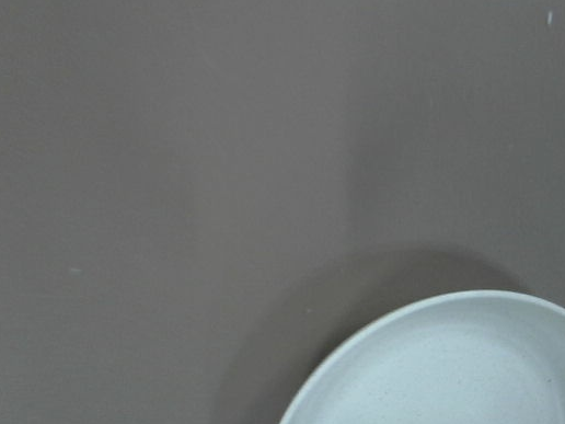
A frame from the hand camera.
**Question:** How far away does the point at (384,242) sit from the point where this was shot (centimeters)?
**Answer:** I'd say 24.2 cm.

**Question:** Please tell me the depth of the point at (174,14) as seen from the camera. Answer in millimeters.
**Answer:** Estimated at 210 mm.

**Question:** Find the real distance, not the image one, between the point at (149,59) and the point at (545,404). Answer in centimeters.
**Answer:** Best guess: 26.5 cm.

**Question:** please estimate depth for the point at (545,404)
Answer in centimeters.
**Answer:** It's 26.9 cm away.

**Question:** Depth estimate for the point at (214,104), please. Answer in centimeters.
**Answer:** It's roughly 21.8 cm from the lens.

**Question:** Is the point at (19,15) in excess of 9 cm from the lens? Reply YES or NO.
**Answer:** YES

